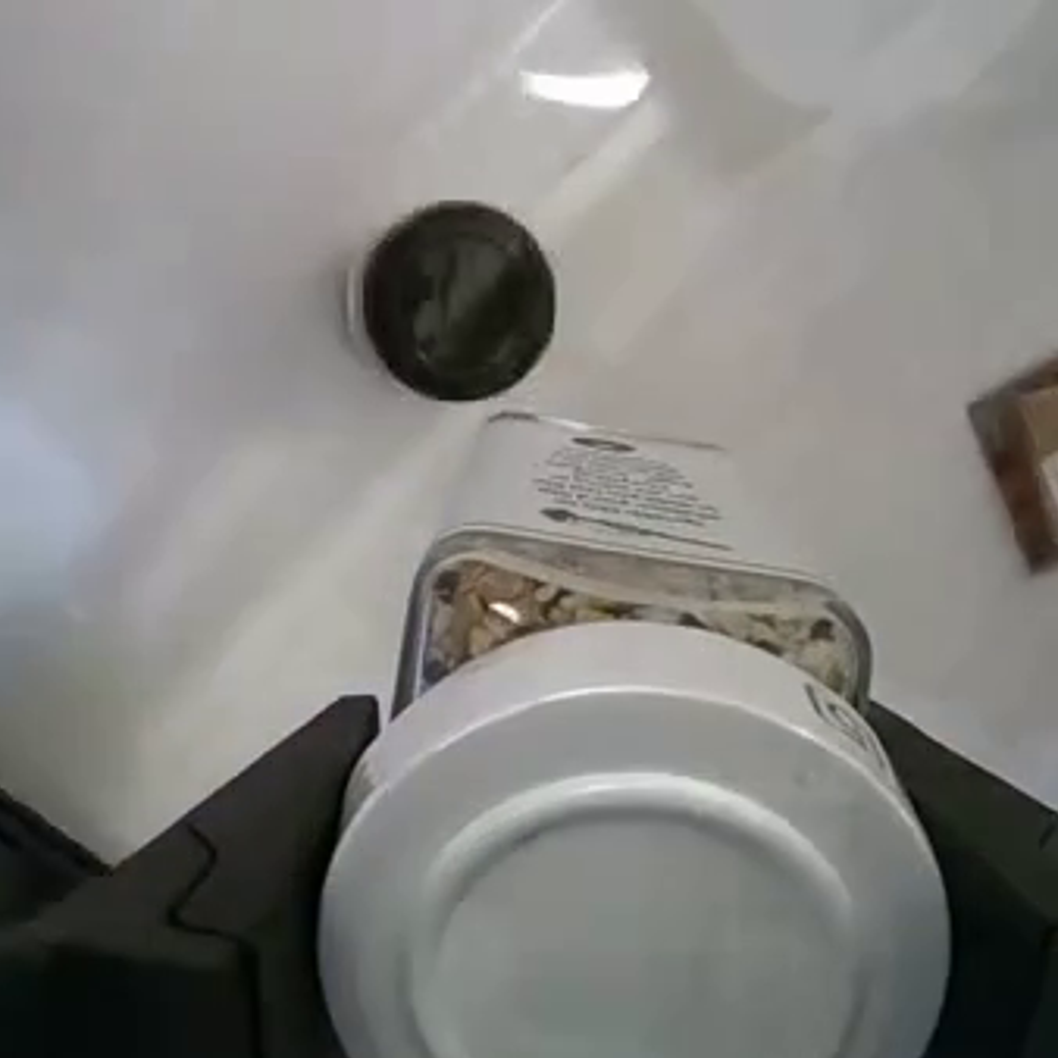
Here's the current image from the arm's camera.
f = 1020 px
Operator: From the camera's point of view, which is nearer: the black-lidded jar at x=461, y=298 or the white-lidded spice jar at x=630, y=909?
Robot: It's the white-lidded spice jar.
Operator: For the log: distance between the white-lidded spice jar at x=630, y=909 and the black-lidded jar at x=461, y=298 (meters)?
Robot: I'd say 0.182 meters.
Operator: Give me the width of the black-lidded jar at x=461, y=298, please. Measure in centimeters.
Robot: Approximately 4.4 centimeters.
